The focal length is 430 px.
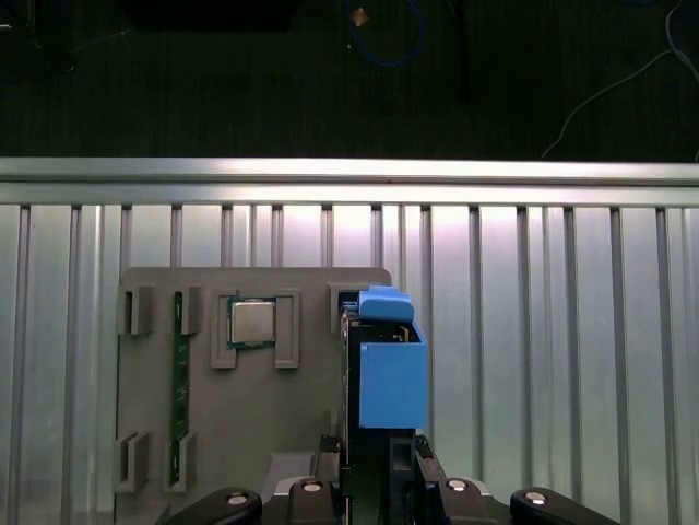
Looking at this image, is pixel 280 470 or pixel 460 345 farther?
pixel 460 345

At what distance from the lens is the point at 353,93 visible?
1160 mm

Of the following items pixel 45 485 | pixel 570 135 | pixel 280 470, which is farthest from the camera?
pixel 570 135

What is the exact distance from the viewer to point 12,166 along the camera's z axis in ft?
1.096

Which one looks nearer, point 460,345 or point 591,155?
point 460,345

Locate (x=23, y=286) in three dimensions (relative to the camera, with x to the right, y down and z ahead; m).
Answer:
(-0.254, 0.014, 0.333)

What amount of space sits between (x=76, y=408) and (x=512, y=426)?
13.34 inches

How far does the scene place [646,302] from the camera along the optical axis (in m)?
0.351

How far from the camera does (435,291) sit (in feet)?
1.129

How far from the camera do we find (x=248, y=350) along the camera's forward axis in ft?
1.072

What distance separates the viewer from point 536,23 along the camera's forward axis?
1.203m

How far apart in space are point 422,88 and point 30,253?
1.062m

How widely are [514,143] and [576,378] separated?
3.195 feet

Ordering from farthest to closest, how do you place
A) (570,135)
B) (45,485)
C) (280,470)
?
(570,135), (45,485), (280,470)

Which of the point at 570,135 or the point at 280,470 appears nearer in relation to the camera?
the point at 280,470

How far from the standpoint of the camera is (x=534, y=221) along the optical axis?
35.2 cm

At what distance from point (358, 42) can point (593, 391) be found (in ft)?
3.615

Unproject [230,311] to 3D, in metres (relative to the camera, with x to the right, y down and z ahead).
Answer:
(-0.088, 0.032, 0.320)

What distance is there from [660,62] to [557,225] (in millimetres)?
1243

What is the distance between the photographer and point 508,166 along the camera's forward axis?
35.1 centimetres

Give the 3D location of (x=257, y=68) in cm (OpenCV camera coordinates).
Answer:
(-24.8, -53.4, 115.3)

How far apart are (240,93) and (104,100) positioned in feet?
1.186

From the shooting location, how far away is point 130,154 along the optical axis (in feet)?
3.711
